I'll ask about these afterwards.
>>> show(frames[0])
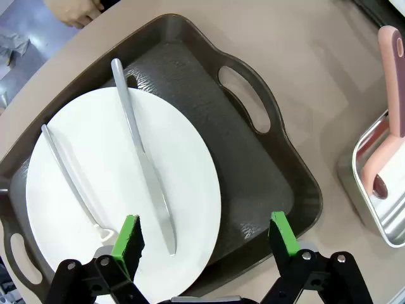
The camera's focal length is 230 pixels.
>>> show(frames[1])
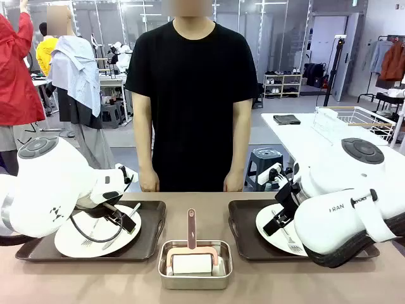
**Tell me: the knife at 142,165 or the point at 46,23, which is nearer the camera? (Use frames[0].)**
The knife at 142,165.

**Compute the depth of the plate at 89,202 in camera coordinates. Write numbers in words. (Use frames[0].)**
Twenty-four centimetres.

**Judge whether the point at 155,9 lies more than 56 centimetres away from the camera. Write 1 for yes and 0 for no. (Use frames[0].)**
0

